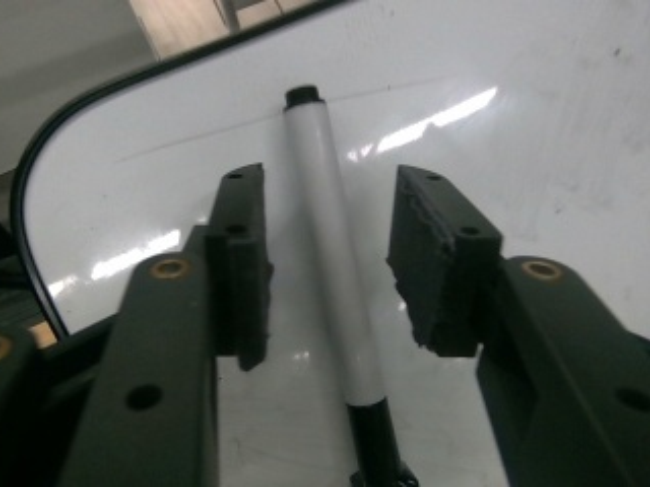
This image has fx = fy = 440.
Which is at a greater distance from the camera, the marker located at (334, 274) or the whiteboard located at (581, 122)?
the whiteboard

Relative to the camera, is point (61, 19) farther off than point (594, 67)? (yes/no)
yes

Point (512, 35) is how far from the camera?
about 4.8 in

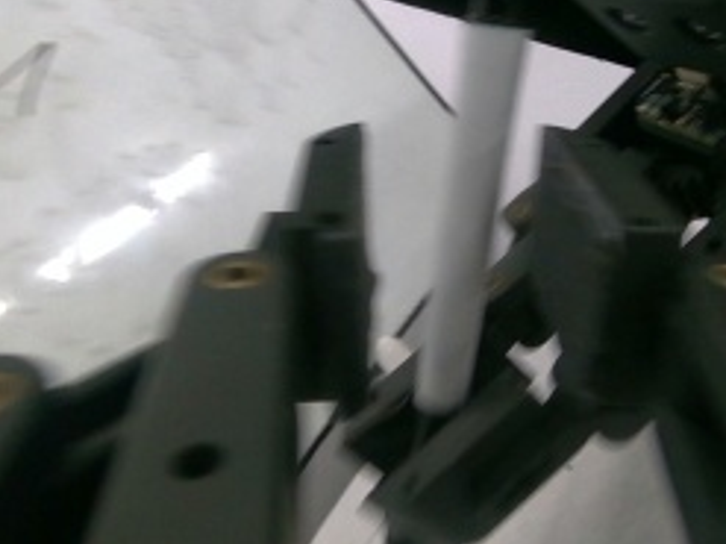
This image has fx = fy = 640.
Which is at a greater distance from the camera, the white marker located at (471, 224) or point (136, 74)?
point (136, 74)

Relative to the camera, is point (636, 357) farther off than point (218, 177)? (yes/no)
no

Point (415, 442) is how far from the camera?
about 5.1 in

